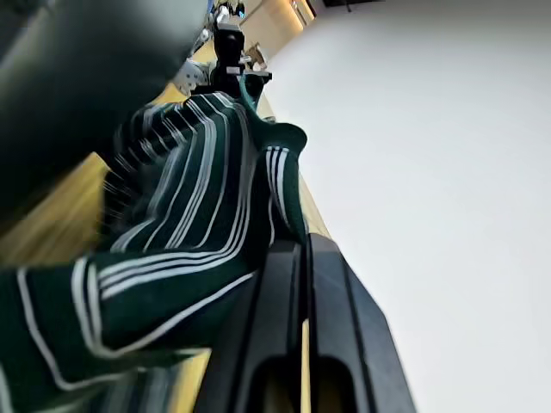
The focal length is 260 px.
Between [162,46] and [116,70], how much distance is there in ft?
0.103

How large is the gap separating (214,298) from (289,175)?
0.057 meters

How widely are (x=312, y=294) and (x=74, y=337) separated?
84 mm

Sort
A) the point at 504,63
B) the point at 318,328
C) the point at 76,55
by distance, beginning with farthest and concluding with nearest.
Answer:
the point at 504,63
the point at 76,55
the point at 318,328

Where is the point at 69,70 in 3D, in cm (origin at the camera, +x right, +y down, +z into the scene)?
(-10.8, -7.6, 13.2)

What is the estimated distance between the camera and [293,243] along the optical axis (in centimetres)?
8.3

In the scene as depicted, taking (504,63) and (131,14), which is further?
(504,63)

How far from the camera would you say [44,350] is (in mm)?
87

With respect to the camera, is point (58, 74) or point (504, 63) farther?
point (504, 63)

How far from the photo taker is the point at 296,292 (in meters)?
0.069

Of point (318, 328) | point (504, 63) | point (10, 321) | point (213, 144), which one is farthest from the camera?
point (504, 63)

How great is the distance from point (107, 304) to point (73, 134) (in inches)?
4.77

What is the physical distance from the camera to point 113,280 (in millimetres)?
93

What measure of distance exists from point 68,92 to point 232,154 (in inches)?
3.54

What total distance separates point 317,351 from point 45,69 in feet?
0.563

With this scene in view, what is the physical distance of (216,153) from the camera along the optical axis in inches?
6.90

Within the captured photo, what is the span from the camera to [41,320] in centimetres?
8.8

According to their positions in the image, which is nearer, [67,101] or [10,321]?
[10,321]

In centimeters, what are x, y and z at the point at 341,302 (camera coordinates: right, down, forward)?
(1.5, 2.1, 6.5)

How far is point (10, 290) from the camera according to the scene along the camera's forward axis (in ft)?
0.293

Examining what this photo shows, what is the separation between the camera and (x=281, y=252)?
0.259 feet

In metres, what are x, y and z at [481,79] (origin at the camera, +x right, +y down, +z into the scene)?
(0.742, -0.521, 0.962)

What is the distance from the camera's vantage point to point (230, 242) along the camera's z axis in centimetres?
12.7
